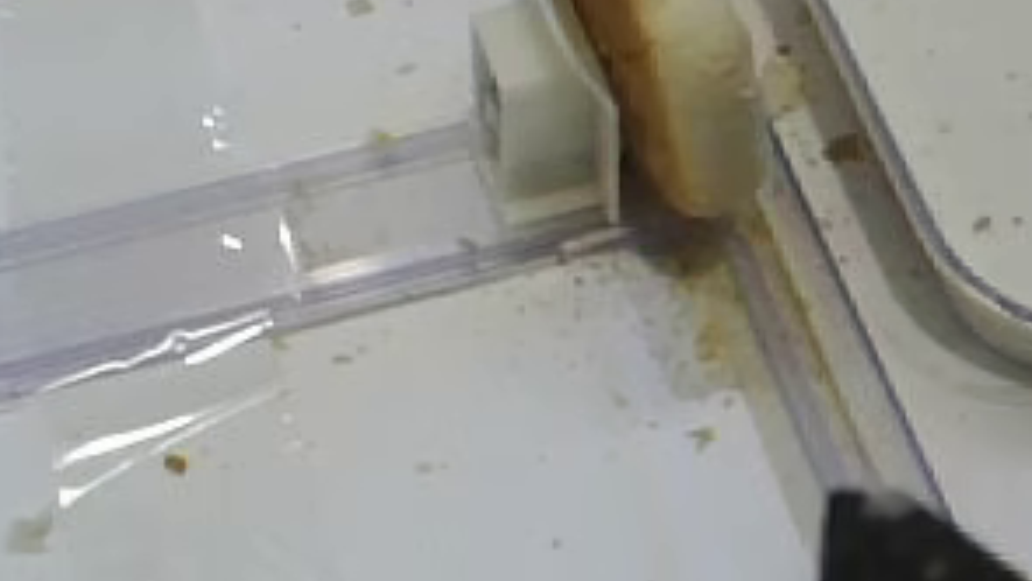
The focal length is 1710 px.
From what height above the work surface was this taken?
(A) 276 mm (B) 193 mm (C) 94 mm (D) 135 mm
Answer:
A
